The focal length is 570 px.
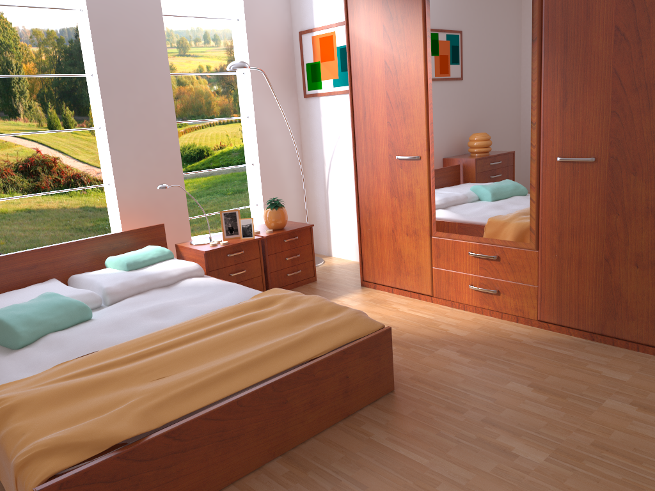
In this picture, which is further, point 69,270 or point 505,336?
point 69,270

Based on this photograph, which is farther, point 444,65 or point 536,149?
point 444,65

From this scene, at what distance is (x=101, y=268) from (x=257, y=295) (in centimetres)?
126

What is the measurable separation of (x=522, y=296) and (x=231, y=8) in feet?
10.1

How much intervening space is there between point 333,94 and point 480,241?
1.86 metres

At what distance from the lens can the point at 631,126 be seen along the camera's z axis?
250 cm

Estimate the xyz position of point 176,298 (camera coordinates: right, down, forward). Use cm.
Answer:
(-80, 28, 301)

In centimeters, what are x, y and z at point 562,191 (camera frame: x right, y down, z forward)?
(116, -27, 279)

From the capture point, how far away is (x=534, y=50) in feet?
9.01

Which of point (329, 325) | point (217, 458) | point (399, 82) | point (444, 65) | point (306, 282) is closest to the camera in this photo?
point (217, 458)

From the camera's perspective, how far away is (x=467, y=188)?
125 inches

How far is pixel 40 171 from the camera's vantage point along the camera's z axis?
5.38 meters

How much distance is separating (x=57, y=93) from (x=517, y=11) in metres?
4.36

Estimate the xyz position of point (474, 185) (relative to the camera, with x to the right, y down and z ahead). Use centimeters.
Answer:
(82, -33, 314)

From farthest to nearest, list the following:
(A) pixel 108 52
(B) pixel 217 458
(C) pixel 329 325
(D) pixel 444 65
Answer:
(A) pixel 108 52 > (D) pixel 444 65 > (C) pixel 329 325 > (B) pixel 217 458

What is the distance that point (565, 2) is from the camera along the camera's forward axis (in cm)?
260

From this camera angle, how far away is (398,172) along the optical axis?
3523 millimetres

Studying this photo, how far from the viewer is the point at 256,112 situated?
14.7 ft

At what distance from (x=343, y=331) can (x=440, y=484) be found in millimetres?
724

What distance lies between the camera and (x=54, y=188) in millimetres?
5470

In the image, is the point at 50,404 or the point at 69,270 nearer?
the point at 50,404

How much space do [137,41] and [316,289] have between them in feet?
6.75

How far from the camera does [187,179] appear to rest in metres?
6.16
